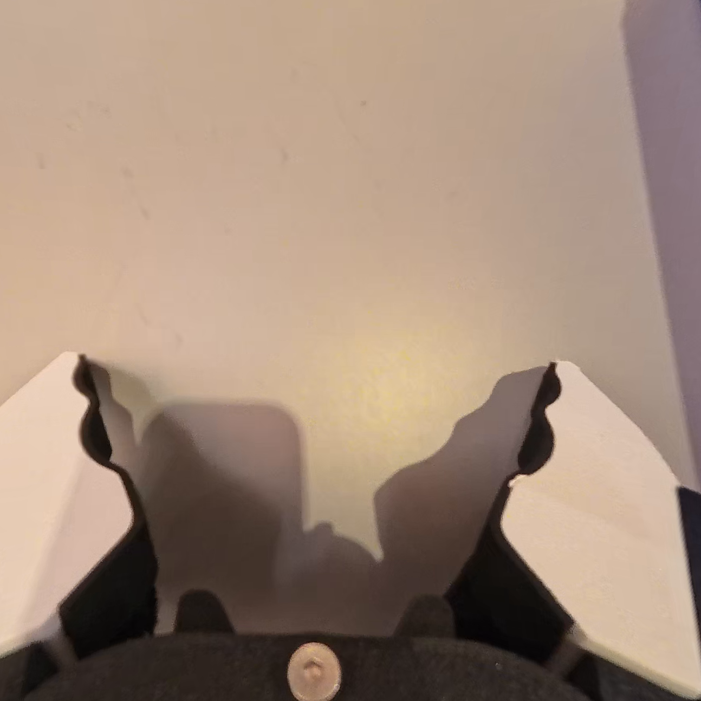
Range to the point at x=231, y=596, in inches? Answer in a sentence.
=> I'd say 4.8 in.
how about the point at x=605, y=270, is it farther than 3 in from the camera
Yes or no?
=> Yes
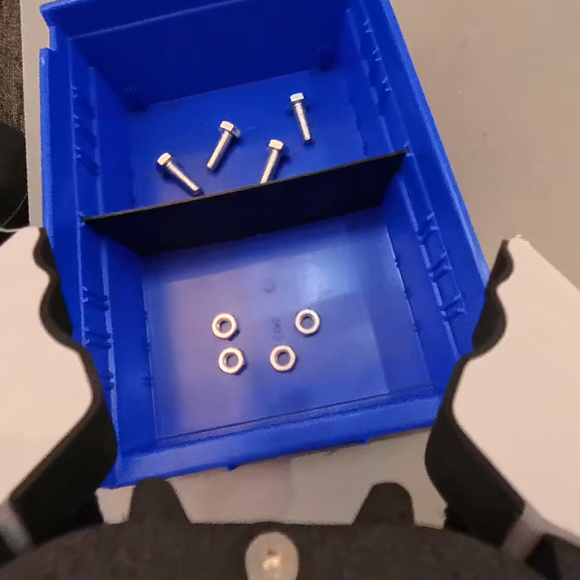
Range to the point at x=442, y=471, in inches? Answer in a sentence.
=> I'd say 3.0 in.
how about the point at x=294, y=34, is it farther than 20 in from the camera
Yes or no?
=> No
